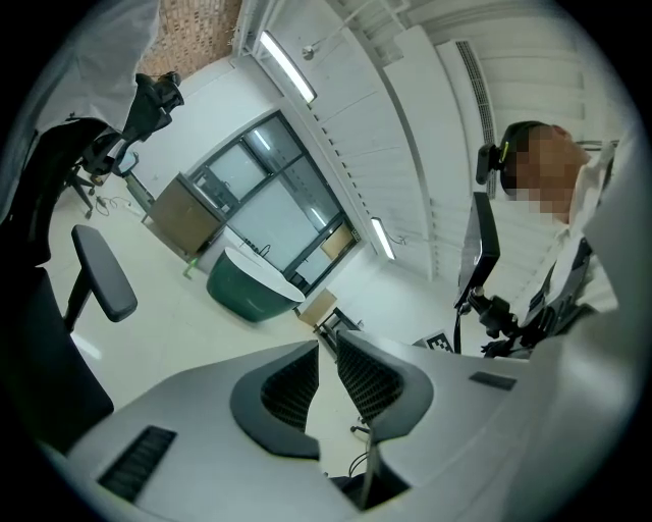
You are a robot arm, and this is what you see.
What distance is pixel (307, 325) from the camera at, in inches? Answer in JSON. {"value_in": 141.5}
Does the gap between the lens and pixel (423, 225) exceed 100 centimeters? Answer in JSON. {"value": true}
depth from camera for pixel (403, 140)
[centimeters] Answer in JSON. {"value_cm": 132.6}
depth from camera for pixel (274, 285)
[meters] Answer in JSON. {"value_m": 2.310}
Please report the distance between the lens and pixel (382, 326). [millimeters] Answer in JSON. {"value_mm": 3161}
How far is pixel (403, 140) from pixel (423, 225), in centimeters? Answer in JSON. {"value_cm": 130.1}
